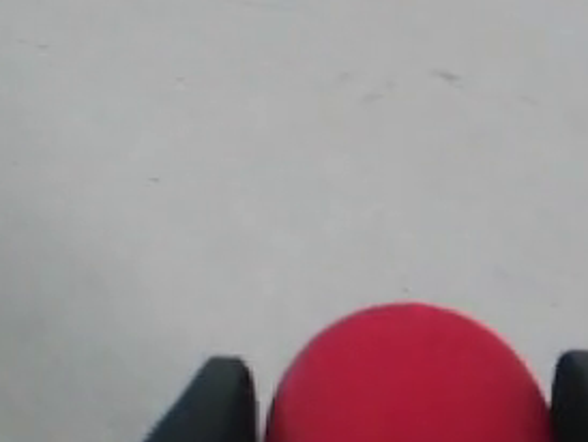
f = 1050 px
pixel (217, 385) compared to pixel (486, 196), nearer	Pixel (217, 385)
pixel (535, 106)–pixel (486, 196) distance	4.2 cm
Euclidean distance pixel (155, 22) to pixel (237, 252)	11.0 cm
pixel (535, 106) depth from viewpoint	38.4 cm
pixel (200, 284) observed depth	37.4 cm
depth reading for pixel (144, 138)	40.4 cm
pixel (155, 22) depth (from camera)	42.8 cm
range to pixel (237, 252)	37.7 cm
